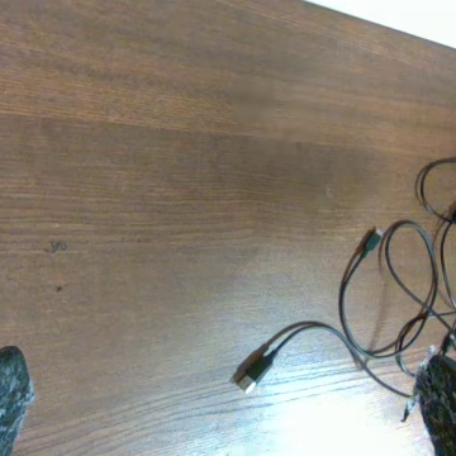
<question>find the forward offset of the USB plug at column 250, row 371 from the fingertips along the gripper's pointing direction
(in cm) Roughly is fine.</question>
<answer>around 23 cm</answer>
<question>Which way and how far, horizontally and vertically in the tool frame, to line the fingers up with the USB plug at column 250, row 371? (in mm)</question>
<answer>right: 16 mm, then down: 233 mm</answer>
